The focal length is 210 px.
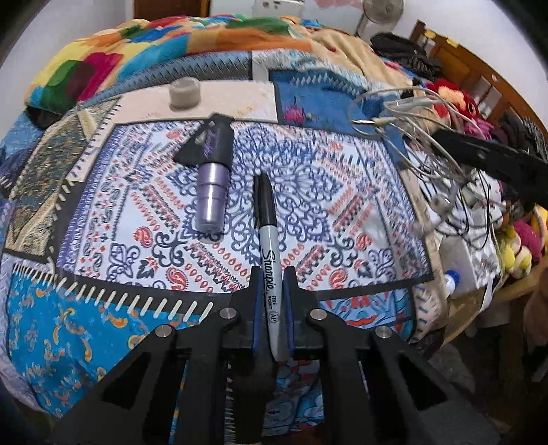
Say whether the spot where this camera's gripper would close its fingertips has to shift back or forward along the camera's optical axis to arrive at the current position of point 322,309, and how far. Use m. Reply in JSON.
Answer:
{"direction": "back", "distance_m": 0.052}

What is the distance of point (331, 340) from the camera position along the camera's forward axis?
6.2 centimetres

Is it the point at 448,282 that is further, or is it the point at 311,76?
the point at 311,76

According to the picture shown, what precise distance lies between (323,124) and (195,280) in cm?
20.7

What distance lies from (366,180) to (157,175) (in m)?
0.189

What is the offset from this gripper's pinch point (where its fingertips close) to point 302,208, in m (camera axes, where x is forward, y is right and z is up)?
(0.028, 0.021, 0.044)

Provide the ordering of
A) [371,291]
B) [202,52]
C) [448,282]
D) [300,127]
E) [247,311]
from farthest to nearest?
[202,52] → [448,282] → [300,127] → [371,291] → [247,311]

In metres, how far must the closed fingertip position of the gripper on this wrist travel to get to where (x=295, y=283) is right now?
0.032

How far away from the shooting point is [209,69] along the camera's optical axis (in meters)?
0.280

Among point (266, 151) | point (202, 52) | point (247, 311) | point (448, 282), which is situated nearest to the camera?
point (247, 311)

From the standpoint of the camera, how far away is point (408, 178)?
0.784 ft

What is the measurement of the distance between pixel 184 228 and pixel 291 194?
8.4cm

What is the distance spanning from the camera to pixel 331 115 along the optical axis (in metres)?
0.234

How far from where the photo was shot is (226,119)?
0.194 metres

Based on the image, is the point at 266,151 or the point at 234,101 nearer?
the point at 266,151

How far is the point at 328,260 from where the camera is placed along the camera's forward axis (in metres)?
0.143

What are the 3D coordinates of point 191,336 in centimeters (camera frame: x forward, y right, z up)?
(6.5, -3.1, -4.3)

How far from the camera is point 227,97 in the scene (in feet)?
0.710

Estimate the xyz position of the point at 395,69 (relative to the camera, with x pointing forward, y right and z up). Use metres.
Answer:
(0.488, 0.410, 0.517)

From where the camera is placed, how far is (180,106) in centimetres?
19.4

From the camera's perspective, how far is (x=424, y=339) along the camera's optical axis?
5.26 inches

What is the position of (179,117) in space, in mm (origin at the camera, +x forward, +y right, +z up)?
(187, -101, 110)

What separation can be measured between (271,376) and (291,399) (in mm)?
27

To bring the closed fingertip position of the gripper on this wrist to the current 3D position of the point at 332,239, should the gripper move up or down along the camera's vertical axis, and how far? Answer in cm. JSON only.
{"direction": "up", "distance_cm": 2.1}

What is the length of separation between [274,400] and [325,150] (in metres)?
0.214

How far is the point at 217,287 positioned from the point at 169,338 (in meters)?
0.062

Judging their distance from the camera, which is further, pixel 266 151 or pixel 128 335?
pixel 266 151
